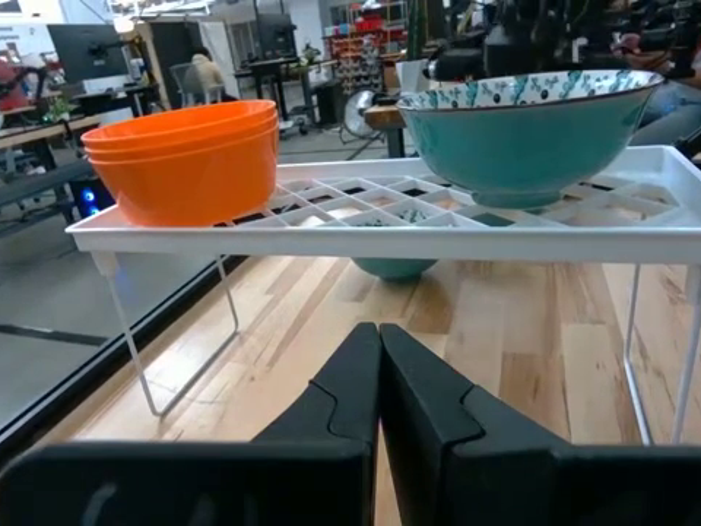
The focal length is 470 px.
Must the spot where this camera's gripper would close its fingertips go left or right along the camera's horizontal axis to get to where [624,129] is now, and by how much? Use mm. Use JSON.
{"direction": "right", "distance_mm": 108}

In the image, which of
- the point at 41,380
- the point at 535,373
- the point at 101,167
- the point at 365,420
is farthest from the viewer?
the point at 41,380

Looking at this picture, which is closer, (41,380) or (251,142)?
(251,142)

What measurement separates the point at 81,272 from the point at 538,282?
10.538ft

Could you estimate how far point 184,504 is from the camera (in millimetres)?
35

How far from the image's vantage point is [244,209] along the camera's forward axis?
10.86 inches

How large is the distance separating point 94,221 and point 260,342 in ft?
0.607

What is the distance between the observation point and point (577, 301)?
421 millimetres

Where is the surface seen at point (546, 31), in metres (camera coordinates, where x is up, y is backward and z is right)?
(0.213, -0.438, 0.181)

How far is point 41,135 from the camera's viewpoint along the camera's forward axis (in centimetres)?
310.6

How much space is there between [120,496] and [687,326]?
43.8 centimetres

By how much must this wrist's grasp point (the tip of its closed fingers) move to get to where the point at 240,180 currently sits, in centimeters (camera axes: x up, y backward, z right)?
(6.7, -15.8, -7.0)

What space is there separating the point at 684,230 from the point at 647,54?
1592 millimetres

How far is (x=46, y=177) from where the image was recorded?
3.199 m

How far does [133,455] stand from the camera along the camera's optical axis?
0.110 feet

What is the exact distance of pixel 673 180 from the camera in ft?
0.810

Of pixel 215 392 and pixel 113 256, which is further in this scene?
pixel 215 392

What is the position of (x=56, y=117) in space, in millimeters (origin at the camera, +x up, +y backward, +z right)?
(1044, -3336, -2114)

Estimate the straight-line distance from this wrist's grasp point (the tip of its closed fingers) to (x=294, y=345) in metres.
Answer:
0.312

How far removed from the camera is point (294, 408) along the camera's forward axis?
0.066 m

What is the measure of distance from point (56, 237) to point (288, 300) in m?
3.774

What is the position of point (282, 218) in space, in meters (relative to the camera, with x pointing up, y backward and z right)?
(0.024, -0.259, -0.037)

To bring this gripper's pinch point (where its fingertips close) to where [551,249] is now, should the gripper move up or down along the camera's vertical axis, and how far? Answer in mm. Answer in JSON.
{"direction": "up", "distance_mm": 26}

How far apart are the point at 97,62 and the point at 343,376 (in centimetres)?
413.1

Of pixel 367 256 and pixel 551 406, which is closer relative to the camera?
pixel 367 256

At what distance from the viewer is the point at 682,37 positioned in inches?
54.41

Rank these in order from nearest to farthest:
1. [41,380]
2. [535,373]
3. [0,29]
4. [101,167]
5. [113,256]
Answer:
1. [101,167]
2. [113,256]
3. [535,373]
4. [41,380]
5. [0,29]
